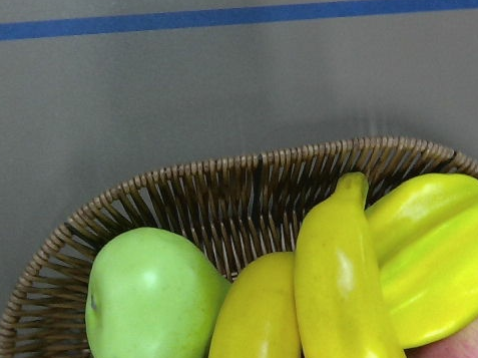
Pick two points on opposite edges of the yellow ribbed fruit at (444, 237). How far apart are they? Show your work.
True size: about 6.4 cm
Opposite edges: (423, 175), (473, 319)
Size in pixels = sqrt((473 - 423)^2 + (319 - 175)^2) = 152 px
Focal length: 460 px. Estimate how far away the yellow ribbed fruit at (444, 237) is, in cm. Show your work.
Distance from the camera = focal length * true size / size in pixels = 460 * 6.4 / 152 = 19.4 cm
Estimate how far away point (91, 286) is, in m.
0.208
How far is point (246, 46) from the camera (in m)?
0.276
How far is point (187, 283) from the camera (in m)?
0.202
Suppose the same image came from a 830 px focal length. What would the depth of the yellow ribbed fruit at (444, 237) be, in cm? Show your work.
Distance from the camera = focal length * true size / size in pixels = 830 * 6.4 / 152 = 34.9 cm
